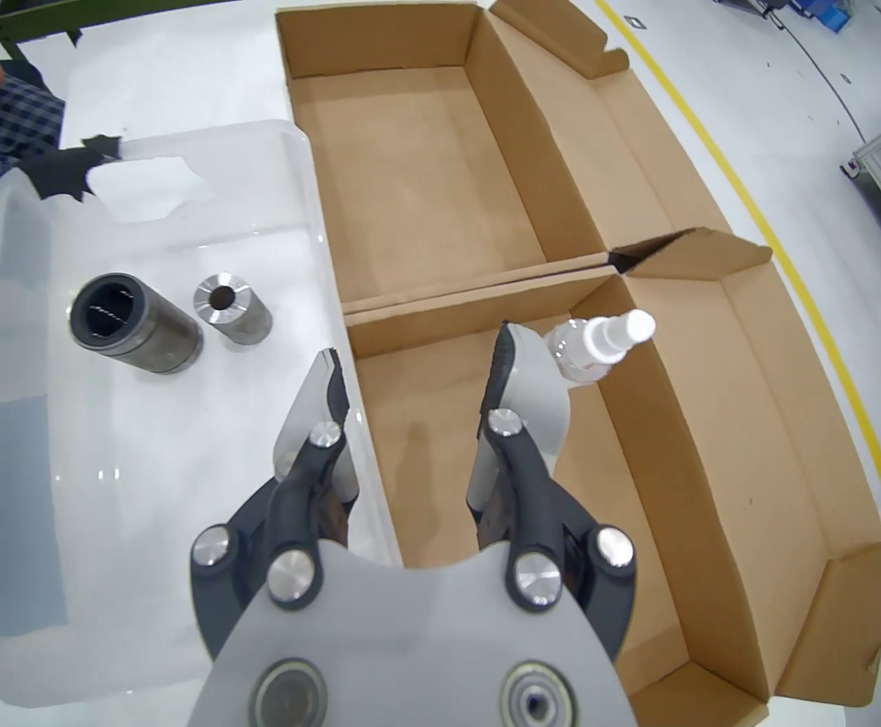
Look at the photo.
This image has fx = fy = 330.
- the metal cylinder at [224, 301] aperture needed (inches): 1.4
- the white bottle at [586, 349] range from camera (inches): 6.9
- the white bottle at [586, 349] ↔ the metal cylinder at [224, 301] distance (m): 0.240
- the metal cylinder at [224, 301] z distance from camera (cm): 23.3
